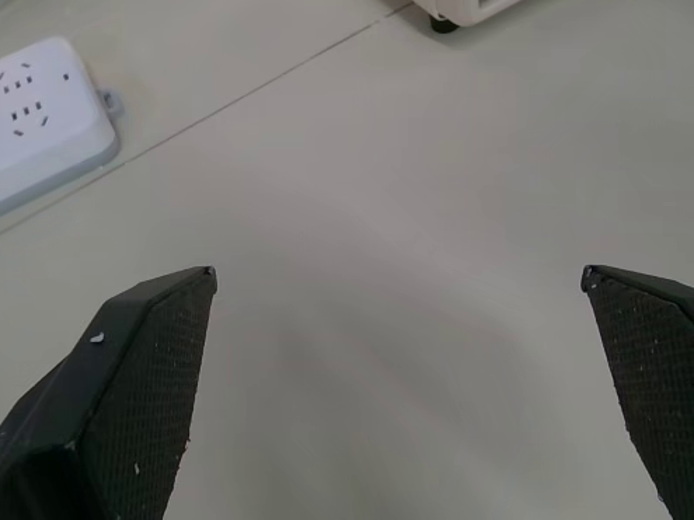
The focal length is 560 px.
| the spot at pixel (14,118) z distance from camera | 283 mm |
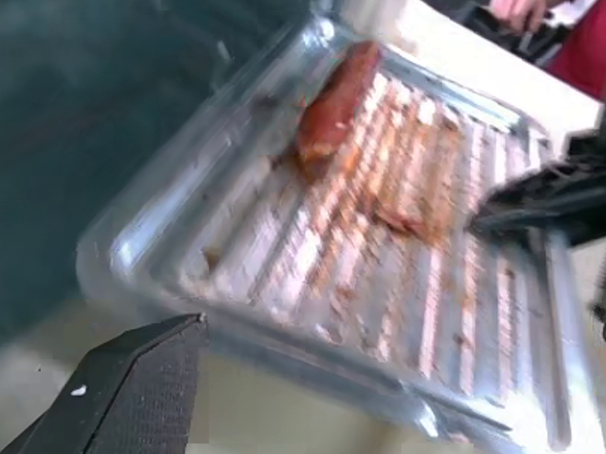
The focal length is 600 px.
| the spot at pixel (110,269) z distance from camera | 158 mm |
